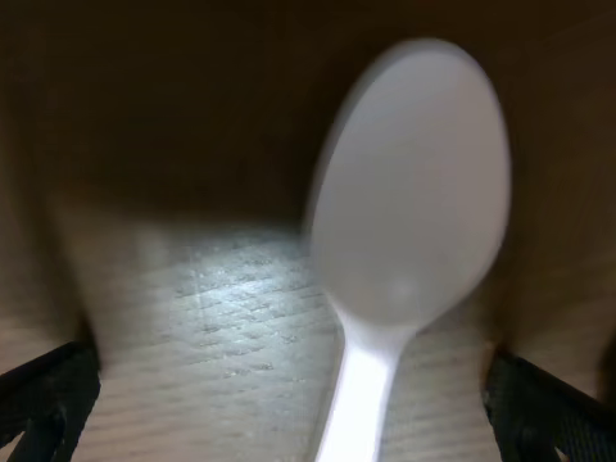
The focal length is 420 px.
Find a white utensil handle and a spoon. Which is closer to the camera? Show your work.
White utensil handle: pixel (350, 438), depth ≈ 10.7 cm
Spoon: pixel (411, 205), depth ≈ 8.0 cm
Compare the depths: 8.0 < 10.7
Answer: spoon
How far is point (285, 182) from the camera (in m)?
0.08
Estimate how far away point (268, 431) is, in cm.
10.8
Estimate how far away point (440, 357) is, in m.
0.10
